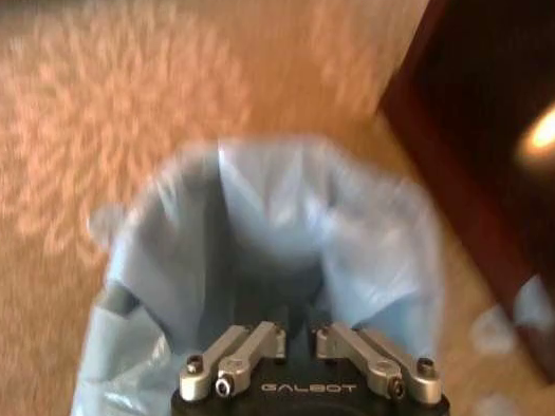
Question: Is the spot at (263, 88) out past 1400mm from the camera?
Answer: no

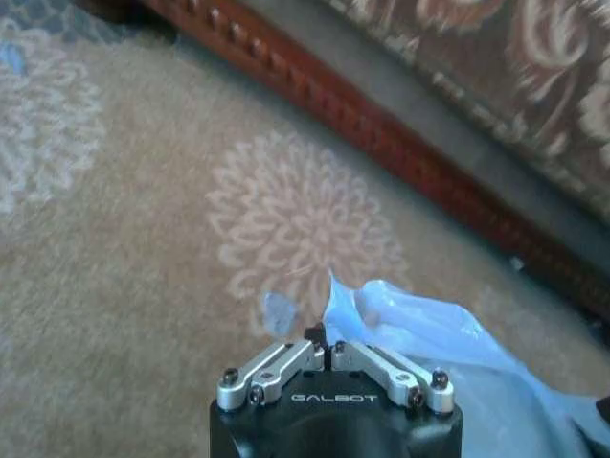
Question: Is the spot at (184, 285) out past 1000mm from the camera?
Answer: no

